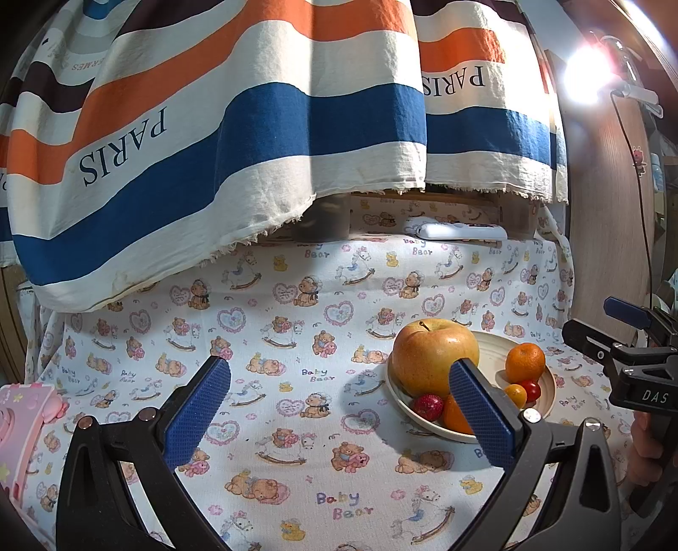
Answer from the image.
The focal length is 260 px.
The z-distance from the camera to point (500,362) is 276 mm.
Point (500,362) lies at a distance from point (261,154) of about 348 mm.
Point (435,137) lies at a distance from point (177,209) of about 354 mm.
